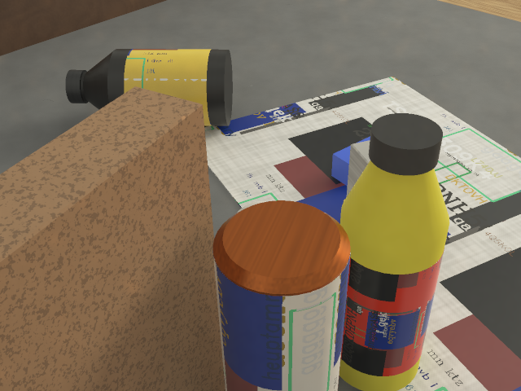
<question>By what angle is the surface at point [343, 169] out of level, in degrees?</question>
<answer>90°</answer>
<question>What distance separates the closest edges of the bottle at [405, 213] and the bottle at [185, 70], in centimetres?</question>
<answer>23.0 cm</answer>
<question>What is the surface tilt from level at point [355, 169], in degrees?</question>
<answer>90°</answer>
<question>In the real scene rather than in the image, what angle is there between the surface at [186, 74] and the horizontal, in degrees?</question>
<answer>44°</answer>
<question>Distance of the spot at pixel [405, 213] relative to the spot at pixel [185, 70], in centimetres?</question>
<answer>30.5 cm</answer>
